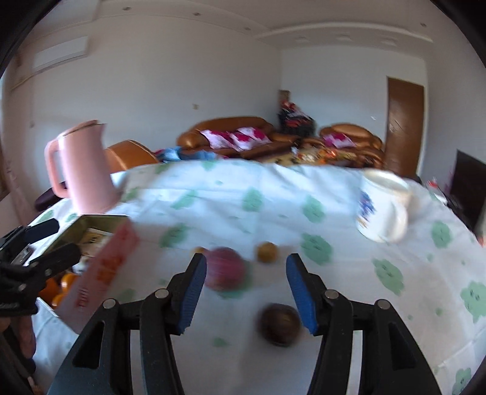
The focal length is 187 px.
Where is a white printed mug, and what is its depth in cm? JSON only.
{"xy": [382, 206], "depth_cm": 22.0}
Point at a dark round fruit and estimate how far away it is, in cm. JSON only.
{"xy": [279, 323], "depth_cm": 13.4}
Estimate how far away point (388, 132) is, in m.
2.754
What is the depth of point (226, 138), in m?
2.471
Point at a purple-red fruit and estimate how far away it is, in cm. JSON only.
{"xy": [226, 268], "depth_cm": 17.5}
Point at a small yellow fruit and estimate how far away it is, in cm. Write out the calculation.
Pixel: (267, 251)
Endpoints: (256, 252), (278, 252)
Apparent size = 278 − 256 = 22 px
True size ≈ 2.8 cm
Depth = focal length × true size ÷ apparent size = 187 × 2.8 ÷ 22 = 23.8 cm
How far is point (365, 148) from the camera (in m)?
2.705
